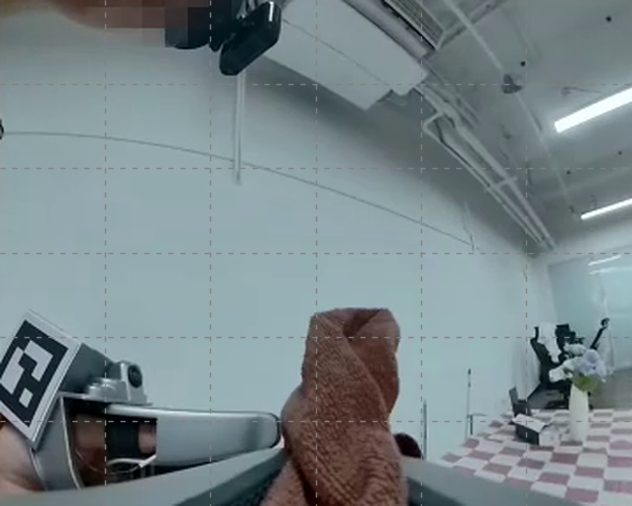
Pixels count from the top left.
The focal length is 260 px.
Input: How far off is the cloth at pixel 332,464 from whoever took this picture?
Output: Maybe 0.07 meters.
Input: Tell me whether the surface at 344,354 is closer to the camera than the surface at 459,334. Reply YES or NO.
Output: YES
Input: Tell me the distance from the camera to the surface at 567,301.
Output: About 3.30 meters from the camera.
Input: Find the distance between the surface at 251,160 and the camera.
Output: Approximately 1.34 meters.
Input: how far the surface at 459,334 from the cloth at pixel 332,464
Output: Close to 2.23 meters.
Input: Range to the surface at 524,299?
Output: Approximately 3.17 meters.
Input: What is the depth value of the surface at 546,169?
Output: Close to 3.33 meters.
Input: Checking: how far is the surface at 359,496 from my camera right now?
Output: It's about 0.06 meters away.
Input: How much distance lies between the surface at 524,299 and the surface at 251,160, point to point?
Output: Around 3.87 meters.
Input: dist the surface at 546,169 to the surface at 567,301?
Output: Close to 2.10 meters.
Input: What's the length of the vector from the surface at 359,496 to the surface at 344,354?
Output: I'd say 0.05 meters.
